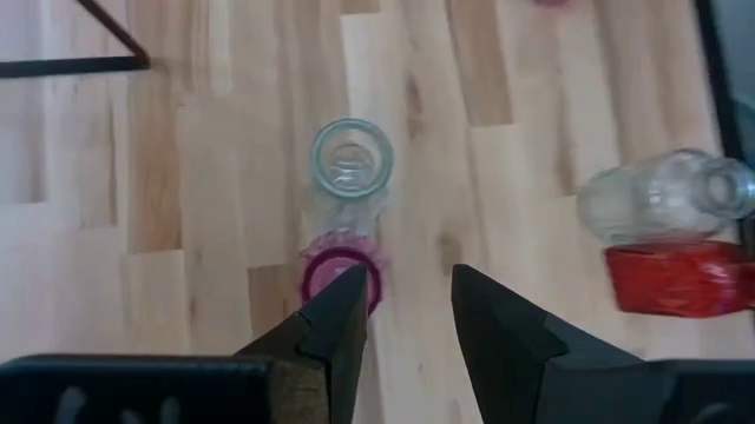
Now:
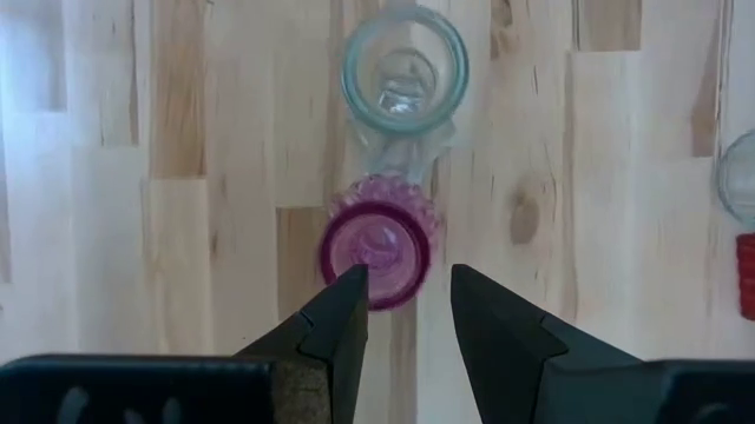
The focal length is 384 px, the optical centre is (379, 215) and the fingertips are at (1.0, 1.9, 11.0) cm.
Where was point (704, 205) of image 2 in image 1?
[575, 229]
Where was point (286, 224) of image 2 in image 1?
[255, 281]
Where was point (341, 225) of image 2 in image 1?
[315, 267]
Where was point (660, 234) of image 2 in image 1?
[550, 255]
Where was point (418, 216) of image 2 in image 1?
[370, 257]
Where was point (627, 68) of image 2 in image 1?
[508, 137]
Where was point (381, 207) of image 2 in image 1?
[343, 251]
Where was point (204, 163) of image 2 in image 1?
[181, 236]
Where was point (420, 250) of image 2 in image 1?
[375, 284]
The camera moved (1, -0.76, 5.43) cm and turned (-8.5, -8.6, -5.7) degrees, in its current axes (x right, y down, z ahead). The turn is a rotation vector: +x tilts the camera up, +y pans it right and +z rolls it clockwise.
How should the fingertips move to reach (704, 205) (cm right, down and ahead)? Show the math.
Same point in image 1: (575, 229)
Lens distortion: small
Without the rotation = (575, 229) rotated by (8.5, 8.6, 5.7) degrees = (655, 195)
Parallax in x = 655 - 704 = -49 px
Pixels from centre = 655 - 379 = 276 px
Depth = (focal length × move right - pixels from centre × move ahead) / parallax = (384 × 1 - 276 × 5.43) / (-49) = (384 - 1498.68) / (-49) = -1114.68 / (-49) = 22.7 cm
Right of the camera ≈ 19.5 cm
Down from the camera ≈ -0.6 cm
Offset = (right, down, depth) - fingertips = (19.5, -0.6, 22.7) - (1.0, 1.9, 11.0) = (18.5, -2.5, 11.7) cm
Between the fingers? no
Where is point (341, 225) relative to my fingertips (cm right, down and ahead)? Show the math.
Same point in image 1: (315, 267)
Lens distortion: small
Without the rotation = (315, 267) rotated by (8.5, 8.6, 5.7) degrees = (372, 206)
Parallax in x = 372 - 341 = 31 px
Pixels from centre = 372 - 379 = -7 px
Depth = (focal length × move right - pixels from centre × move ahead) / parallax = (384 × 1 - (-7) × 5.43) / 31 = (384 - (-38.01)) / 31 = 422.01 / 31 = 13.6 cm
Right of the camera = (x - centre x) × depth / focal length = (341 - 379) × 13.6 / 384 = -1.3 cm
Down from the camera = (y - centre y) × depth / focal length = (225 - 215) × 13.6 / 384 = 0.4 cm
Offset = (right, down, depth) - fingertips = (-1.3, 0.4, 13.6) - (1.0, 1.9, 11.0) = (-2.3, -1.5, 2.6) cm
Between the fingers? no
